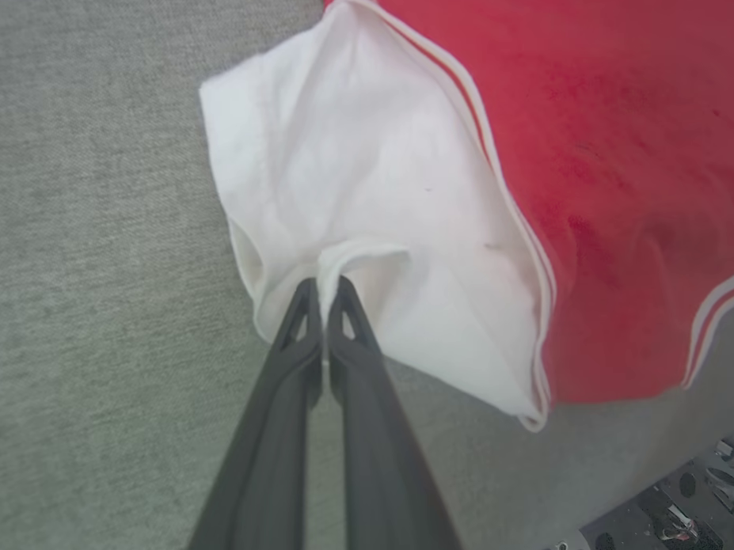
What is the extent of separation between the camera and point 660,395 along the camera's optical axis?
0.18 m

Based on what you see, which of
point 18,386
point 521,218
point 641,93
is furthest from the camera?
point 641,93

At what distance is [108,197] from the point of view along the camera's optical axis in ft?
0.37

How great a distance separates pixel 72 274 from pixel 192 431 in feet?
0.19

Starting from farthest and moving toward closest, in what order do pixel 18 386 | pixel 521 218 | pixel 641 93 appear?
pixel 641 93 → pixel 521 218 → pixel 18 386

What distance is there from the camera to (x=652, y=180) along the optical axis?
0.17 meters

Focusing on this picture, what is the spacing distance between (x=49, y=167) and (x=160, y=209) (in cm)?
3.4

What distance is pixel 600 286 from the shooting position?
0.16 metres

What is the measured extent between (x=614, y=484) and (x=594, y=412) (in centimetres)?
3.9

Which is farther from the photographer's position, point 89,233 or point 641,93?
point 641,93

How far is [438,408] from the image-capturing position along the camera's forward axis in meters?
0.14

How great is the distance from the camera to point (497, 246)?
139 millimetres

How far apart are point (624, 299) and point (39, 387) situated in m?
0.20

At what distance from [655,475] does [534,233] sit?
5.49 inches

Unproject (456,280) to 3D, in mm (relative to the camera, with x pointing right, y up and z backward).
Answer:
(30, -2, -132)

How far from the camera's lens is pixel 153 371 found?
112 millimetres

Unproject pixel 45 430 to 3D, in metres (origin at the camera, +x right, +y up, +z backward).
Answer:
(-0.090, -0.044, -0.103)

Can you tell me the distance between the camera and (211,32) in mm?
126

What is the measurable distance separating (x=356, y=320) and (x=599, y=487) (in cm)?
15.6

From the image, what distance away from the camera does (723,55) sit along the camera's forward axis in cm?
19.5

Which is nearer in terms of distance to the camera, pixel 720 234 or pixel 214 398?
pixel 214 398

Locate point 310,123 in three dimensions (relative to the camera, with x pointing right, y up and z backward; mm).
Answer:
(-18, 49, -121)

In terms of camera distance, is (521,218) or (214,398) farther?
(521,218)
